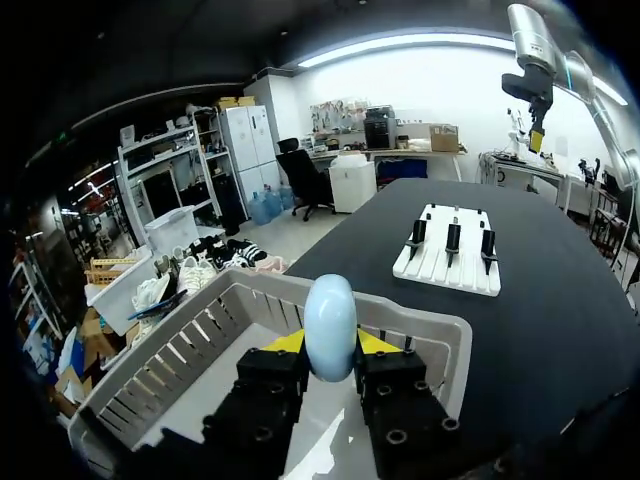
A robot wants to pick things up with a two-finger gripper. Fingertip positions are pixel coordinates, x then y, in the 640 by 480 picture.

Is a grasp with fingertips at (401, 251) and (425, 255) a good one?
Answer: Yes

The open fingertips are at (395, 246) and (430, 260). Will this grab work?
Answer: Yes

